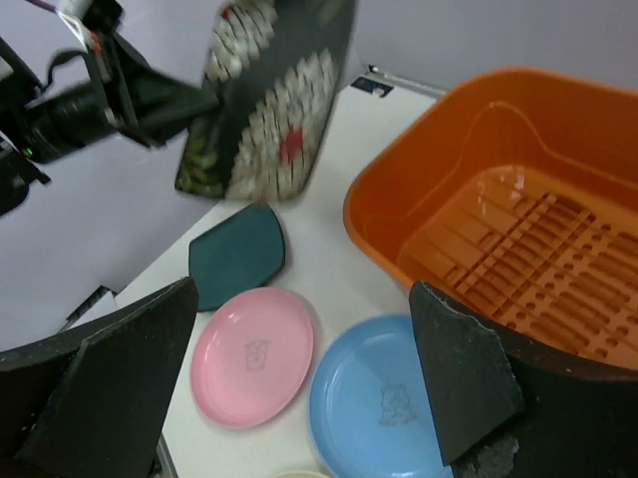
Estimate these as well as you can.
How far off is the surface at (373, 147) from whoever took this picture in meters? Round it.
~0.70 m.
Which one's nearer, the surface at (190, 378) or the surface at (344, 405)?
The surface at (344, 405).
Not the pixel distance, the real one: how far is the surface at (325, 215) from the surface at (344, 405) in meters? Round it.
~0.31 m.
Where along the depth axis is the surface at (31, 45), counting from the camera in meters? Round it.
~0.55 m.
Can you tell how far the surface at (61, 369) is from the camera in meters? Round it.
~0.07 m.
